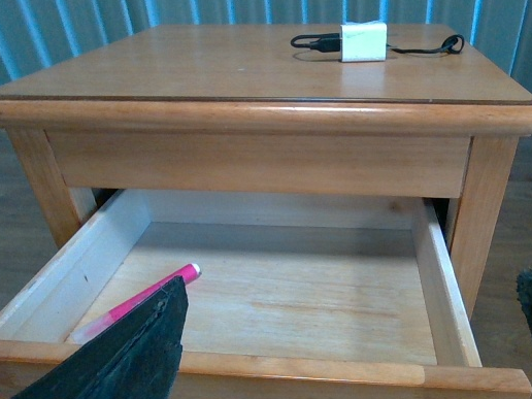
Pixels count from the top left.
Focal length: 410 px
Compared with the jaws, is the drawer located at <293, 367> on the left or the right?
Left, no doubt.
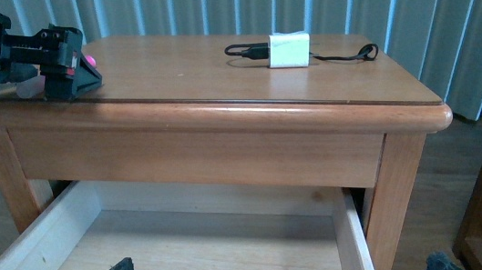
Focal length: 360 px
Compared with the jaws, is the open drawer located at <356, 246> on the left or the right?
Right, no doubt.
